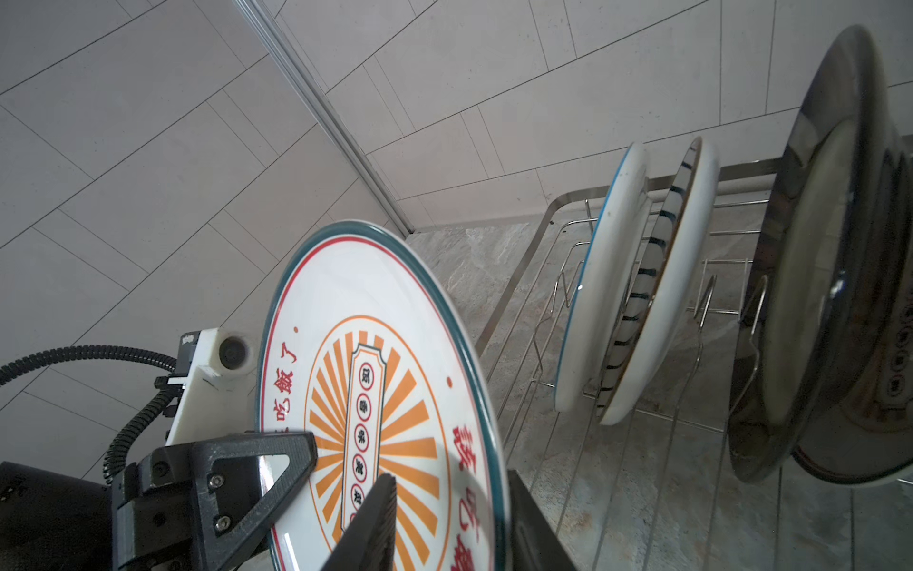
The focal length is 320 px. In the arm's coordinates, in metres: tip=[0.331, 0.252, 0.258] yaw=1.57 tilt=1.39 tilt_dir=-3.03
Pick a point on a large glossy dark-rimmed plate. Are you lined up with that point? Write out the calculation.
Large glossy dark-rimmed plate: pixel (372, 379)
Spot straight below the gripper: (455, 506)
Offset right in the image ≈ -0.031 m
Offset up in the image ≈ 0.050 m
Image right, in the arm's axes = (cos(yaw), sin(yaw)) = (cos(1.57), sin(1.57)) = (0.001, 1.000)
Image up, in the arm's axes = (-sin(yaw), cos(yaw)) = (-1.000, 0.001)
Move = offset right · image right + offset up · image up = -0.031 · (0.001, 1.000) + 0.050 · (-1.000, 0.001) = (-0.050, -0.031) m
Goal = tip + move = (0.331, 0.252) + (-0.050, -0.031) = (0.281, 0.221) m
Distance to move = √((-0.050)² + (-0.031)²) = 0.059 m
Lined up (within 0.02 m)? 0.059 ≥ 0.02, so no
